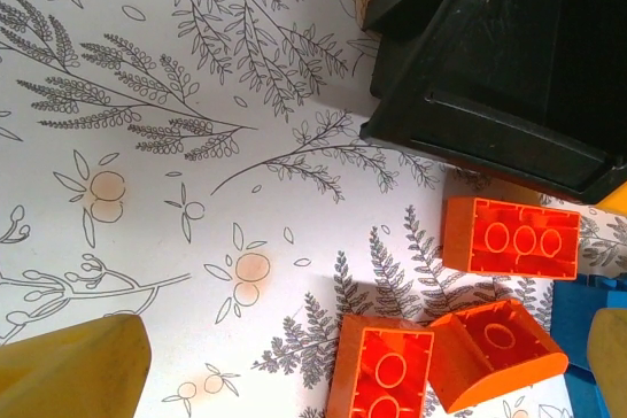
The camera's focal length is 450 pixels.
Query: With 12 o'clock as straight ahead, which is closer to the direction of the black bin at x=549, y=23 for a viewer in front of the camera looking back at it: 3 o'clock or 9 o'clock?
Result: 9 o'clock
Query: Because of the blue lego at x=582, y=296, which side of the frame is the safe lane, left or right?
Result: left
